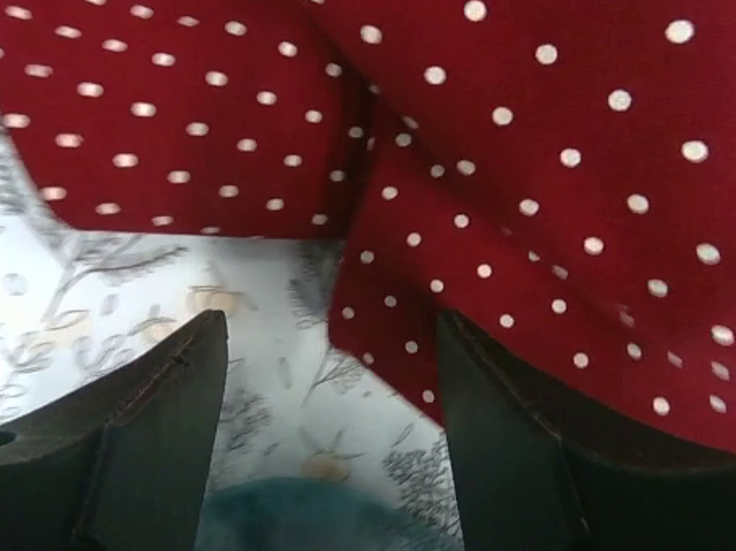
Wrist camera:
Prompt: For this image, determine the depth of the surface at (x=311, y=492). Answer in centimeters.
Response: 21.3 centimeters

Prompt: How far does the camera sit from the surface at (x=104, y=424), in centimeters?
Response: 7.9 centimeters

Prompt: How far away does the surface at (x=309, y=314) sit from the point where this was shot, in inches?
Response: 7.5 inches

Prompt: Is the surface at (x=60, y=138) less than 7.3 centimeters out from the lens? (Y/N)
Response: N

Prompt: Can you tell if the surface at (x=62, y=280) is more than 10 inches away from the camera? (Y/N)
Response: N

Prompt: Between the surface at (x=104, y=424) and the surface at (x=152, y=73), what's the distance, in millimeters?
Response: 91 millimeters

